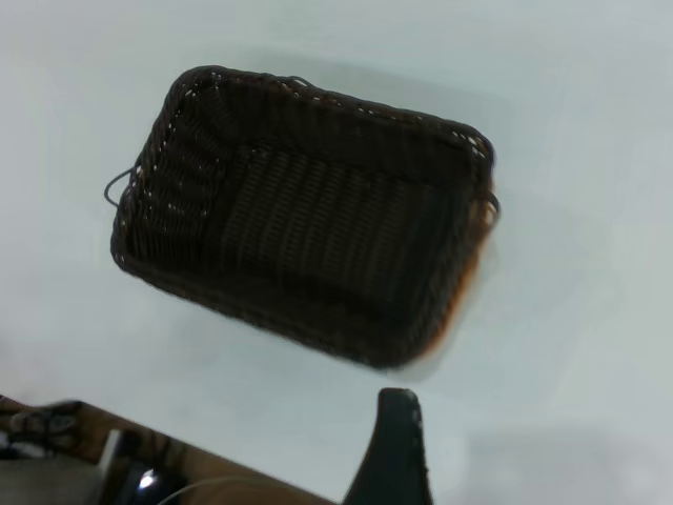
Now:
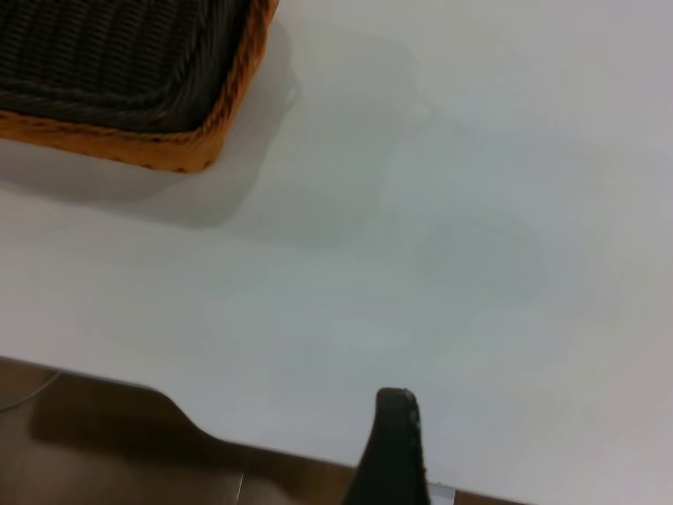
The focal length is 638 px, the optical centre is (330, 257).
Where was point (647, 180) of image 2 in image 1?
out of view
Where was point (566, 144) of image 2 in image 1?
out of view
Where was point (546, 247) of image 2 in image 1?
out of view
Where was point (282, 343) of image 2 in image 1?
out of view
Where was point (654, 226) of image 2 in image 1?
out of view
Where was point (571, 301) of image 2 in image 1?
out of view
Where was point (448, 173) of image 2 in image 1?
[628, 372]
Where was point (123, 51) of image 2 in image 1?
[354, 240]
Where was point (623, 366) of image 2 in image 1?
out of view
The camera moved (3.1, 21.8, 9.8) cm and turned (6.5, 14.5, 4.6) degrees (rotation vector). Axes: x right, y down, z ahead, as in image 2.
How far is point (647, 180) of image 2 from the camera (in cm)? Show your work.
Same point in image 1: out of view, so can't triangulate
Depth ~ 50.2 cm
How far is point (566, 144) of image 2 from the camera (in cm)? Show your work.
Same point in image 1: out of view, so can't triangulate
Depth ~ 51.1 cm
